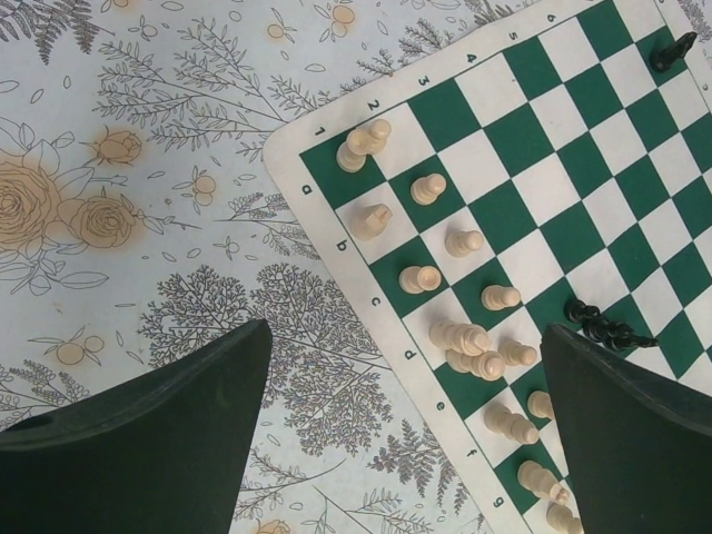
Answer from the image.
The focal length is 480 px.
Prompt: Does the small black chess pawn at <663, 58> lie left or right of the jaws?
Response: Pretty sure it's right.

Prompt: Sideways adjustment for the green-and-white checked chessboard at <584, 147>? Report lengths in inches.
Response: 4.7in right, more or less.

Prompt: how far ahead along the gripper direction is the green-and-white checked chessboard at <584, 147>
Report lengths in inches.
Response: Approximately 7.7in.

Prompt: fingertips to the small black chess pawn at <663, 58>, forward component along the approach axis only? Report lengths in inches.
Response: About 10.2in along the axis.

